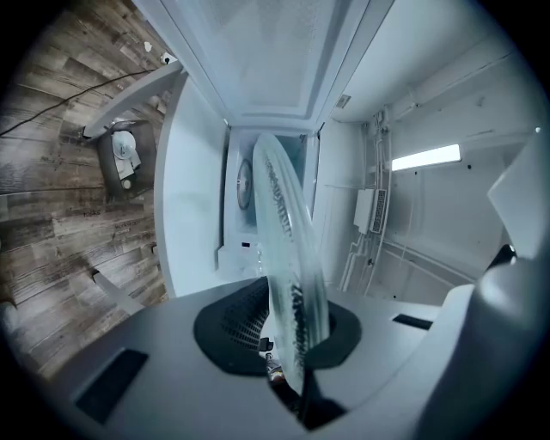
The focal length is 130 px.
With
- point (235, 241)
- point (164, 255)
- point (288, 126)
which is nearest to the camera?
point (164, 255)

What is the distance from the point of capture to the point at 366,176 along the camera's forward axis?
287.8 centimetres

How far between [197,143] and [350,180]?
350.3cm

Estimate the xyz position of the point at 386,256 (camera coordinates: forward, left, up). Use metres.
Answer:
(2.458, -2.619, -0.878)

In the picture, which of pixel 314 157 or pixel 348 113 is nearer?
pixel 314 157

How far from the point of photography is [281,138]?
371 mm

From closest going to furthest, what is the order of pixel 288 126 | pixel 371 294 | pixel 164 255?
1. pixel 164 255
2. pixel 288 126
3. pixel 371 294

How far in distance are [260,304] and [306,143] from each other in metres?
0.338

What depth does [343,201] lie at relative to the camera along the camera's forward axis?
9.812 feet

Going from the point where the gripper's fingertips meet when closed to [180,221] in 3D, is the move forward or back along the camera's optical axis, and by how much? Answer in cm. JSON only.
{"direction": "forward", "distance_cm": 7.9}

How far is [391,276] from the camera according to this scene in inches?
87.20

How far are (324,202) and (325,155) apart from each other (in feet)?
3.799

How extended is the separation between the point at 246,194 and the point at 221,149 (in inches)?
7.13

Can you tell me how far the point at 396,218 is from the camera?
2180mm

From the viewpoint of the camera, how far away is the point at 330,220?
3.050m

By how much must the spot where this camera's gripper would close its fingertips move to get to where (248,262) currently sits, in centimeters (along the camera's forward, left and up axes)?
(20.3, 7.4, -5.5)

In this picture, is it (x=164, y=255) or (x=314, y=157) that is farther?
(x=314, y=157)

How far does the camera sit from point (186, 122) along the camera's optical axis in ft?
0.513

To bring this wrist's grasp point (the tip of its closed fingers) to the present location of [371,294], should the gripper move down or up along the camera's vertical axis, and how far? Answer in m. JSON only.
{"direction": "down", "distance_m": 1.931}

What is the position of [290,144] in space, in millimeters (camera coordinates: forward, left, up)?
(395, -49, 248)

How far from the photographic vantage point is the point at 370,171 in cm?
275.0

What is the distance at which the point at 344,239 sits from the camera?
10.084ft

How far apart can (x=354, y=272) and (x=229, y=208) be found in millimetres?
3493

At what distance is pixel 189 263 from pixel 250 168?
1.237ft

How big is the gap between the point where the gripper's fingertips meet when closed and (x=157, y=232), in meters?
0.189

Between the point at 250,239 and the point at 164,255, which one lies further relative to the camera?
the point at 250,239

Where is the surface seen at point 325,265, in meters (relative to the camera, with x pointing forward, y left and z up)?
(3.162, -1.305, -1.195)
